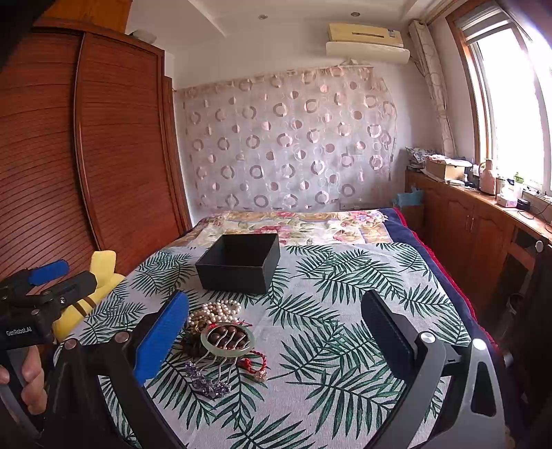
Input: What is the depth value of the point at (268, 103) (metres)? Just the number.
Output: 1.857
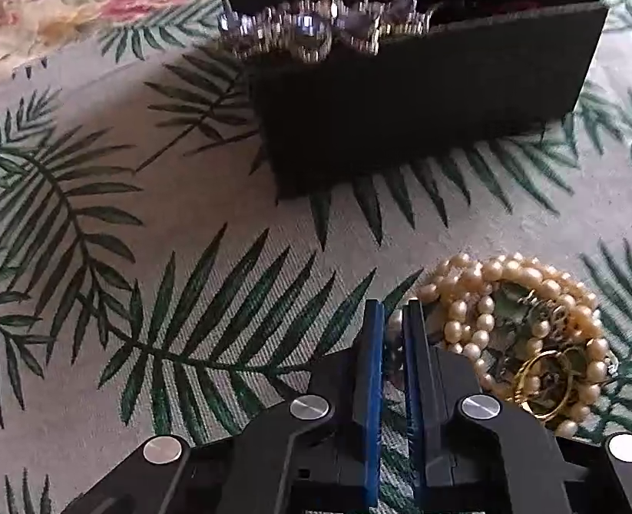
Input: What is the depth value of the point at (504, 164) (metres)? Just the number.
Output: 0.162
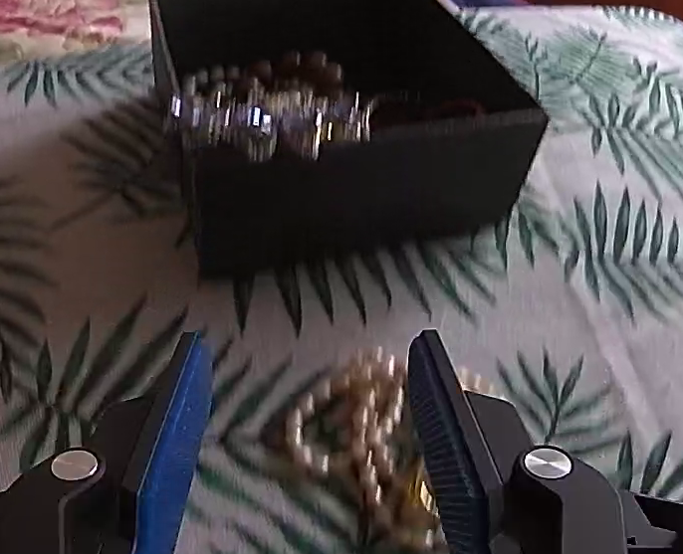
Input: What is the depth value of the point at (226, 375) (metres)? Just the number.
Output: 0.189
